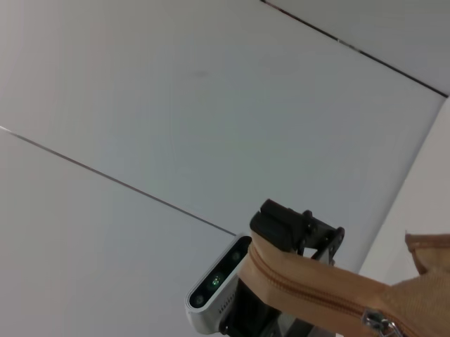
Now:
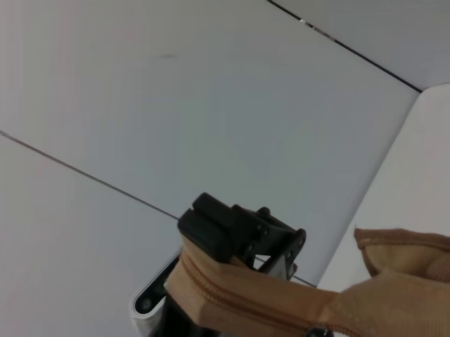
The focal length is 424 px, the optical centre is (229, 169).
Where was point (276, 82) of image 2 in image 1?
[303, 93]
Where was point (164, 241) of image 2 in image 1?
[202, 248]
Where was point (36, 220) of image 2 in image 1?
[84, 231]
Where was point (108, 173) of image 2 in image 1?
[148, 185]
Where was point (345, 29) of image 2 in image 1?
[369, 40]
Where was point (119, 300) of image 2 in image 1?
[162, 304]
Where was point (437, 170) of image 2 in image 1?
out of view
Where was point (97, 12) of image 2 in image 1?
[134, 37]
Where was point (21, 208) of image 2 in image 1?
[71, 220]
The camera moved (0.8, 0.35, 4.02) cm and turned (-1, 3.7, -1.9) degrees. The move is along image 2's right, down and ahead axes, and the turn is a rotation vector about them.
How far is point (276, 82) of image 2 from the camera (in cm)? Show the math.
Match in image 1: (303, 93)
Lens distortion: small
Corrected for the turn = (303, 93) rotated by (1, -3.7, 1.9) degrees = (278, 88)
Disparity in y = 88 − 82 = 6 px, too small to triangulate
Estimated depth ≈ 76.3 cm
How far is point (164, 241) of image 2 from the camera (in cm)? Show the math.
Match in image 1: (202, 248)
Lens distortion: small
Corrected for the turn = (202, 248) rotated by (1, -3.7, 1.9) degrees = (172, 239)
Disparity in x = 172 − 164 = 8 px, too small to triangulate
Estimated depth ≈ 75.0 cm
